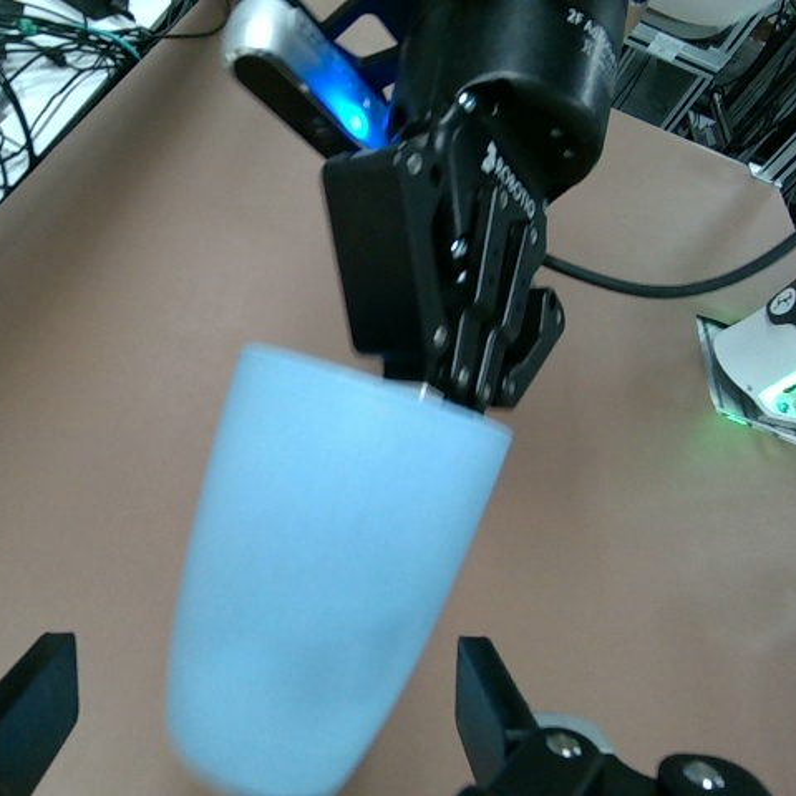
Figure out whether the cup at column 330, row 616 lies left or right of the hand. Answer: right
